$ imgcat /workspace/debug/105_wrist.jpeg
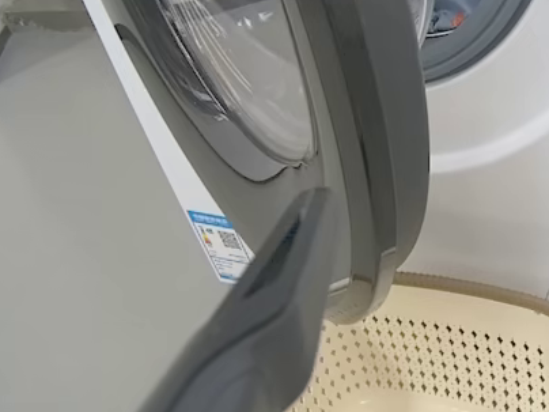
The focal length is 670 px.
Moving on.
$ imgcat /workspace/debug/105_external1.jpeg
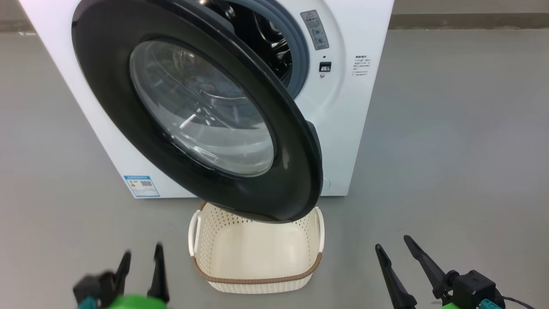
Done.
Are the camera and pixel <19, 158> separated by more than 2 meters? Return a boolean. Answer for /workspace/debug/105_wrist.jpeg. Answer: false
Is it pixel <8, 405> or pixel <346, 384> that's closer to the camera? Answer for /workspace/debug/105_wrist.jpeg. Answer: Measured from the camera, the closer of pixel <8, 405> and pixel <346, 384> is pixel <346, 384>.
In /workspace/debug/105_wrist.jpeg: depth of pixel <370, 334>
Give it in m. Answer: In camera coordinates, pixel <370, 334> has a depth of 0.615 meters.
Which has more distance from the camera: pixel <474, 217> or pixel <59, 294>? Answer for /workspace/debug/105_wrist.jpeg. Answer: Seen from the camera, of pixel <59, 294> and pixel <474, 217> the further one is pixel <59, 294>.
